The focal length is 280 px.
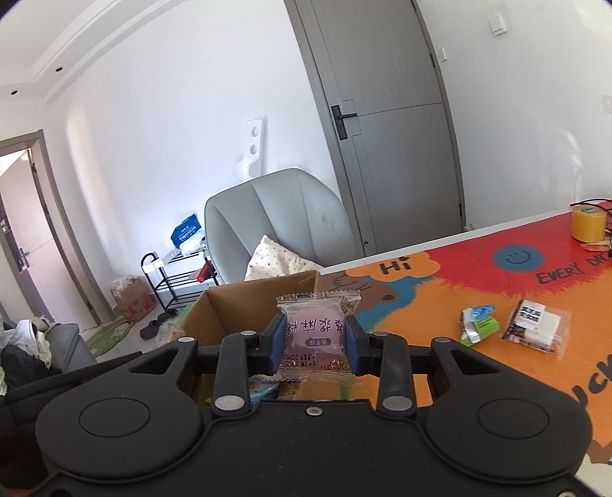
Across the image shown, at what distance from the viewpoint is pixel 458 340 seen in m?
0.29

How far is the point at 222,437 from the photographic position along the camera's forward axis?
45 mm

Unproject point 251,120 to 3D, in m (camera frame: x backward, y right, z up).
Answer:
(-1.725, -0.420, 0.875)

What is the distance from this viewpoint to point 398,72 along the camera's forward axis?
1.54 meters

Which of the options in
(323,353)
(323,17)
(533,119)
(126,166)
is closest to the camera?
(323,353)

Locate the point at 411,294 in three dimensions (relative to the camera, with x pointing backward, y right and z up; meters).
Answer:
(-0.401, 0.143, -0.062)

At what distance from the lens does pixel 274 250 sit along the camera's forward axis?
0.89m

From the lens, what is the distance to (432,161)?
1.78 m

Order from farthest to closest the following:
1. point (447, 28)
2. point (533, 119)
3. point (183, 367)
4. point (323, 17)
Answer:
point (323, 17), point (447, 28), point (533, 119), point (183, 367)

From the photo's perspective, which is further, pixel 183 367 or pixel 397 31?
pixel 397 31

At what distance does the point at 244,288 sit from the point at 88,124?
259.9cm

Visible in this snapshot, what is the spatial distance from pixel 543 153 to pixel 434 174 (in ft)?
3.30

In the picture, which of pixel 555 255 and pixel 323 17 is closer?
pixel 555 255

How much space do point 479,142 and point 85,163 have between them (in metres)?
3.06

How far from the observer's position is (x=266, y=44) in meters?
1.50

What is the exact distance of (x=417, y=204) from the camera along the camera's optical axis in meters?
1.91

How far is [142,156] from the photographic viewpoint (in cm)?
184.1

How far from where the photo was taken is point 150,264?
1.89m

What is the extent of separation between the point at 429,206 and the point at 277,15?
171.9 centimetres

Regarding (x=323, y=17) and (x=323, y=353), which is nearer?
(x=323, y=353)

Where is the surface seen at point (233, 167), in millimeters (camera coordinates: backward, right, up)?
(-1863, -561, 586)

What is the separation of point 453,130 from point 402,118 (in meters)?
0.38

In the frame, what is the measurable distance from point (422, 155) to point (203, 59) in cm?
166.3
